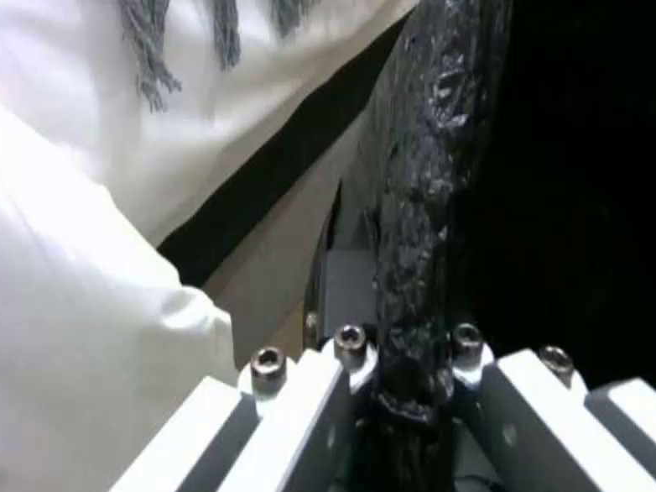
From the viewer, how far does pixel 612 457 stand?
0.064 meters

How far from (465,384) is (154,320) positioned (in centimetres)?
19.1

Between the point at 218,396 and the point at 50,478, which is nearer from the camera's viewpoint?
the point at 218,396

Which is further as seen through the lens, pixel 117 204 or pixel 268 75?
pixel 268 75

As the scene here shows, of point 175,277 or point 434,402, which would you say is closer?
point 434,402

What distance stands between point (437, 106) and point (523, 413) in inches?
2.14

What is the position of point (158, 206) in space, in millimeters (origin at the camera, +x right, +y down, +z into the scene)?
(-138, -24, 341)

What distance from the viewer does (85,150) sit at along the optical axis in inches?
11.00

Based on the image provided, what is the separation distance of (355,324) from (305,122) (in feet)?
1.422

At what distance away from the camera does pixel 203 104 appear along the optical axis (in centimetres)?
33.7

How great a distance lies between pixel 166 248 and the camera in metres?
0.395

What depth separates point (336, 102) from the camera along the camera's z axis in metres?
0.556

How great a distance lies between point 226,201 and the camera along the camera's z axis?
0.441 meters

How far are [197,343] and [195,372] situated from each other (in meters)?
0.016

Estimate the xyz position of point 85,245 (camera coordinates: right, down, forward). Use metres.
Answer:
(-0.127, 0.000, 0.218)

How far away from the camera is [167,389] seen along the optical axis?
0.836 ft

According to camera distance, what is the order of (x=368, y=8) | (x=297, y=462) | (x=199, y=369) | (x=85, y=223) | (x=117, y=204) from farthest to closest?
(x=368, y=8) → (x=117, y=204) → (x=199, y=369) → (x=85, y=223) → (x=297, y=462)

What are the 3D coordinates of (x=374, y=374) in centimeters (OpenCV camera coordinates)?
(1.1, 2.2, 9.5)

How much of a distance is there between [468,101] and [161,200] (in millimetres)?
296

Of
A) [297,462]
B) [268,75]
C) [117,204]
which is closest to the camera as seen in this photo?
[297,462]

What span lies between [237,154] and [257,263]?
15.2 centimetres

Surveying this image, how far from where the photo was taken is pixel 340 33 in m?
0.456

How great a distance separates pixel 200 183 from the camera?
37.4 centimetres
